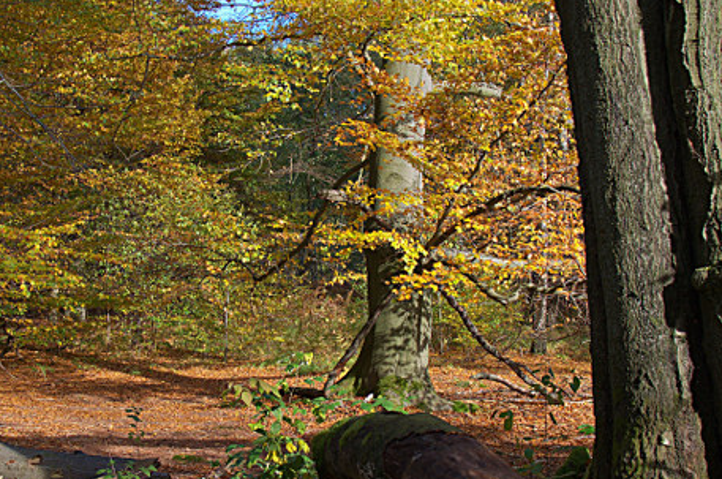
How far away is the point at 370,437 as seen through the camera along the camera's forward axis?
361 cm

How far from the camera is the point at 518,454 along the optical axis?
6.90 metres

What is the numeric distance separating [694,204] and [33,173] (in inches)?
500

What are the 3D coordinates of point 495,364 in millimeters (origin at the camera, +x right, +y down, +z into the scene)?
(2449, 2334, 15874)

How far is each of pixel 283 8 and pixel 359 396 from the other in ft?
15.6

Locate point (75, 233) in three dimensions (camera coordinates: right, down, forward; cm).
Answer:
(-486, -11, 1383)

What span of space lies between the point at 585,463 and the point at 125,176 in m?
11.3

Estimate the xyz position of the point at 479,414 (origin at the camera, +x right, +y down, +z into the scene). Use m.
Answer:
(1.33, 2.01, 9.71)

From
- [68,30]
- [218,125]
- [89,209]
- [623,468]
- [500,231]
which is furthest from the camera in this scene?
[218,125]

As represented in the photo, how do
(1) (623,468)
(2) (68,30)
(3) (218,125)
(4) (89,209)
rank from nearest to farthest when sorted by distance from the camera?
(1) (623,468) → (2) (68,30) → (4) (89,209) → (3) (218,125)

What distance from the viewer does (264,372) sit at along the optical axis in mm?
15398

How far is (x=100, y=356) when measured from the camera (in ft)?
54.7

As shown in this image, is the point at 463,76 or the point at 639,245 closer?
the point at 639,245

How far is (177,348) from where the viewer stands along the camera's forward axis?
18.0m

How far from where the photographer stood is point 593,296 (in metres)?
3.33

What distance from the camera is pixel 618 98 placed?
326 centimetres

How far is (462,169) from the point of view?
28.2ft

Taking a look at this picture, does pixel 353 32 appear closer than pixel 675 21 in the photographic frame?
No

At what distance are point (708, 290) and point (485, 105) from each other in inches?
224

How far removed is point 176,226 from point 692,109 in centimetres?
1210

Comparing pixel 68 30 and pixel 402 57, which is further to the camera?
pixel 68 30

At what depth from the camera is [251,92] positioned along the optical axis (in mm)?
16613

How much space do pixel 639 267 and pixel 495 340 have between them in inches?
535
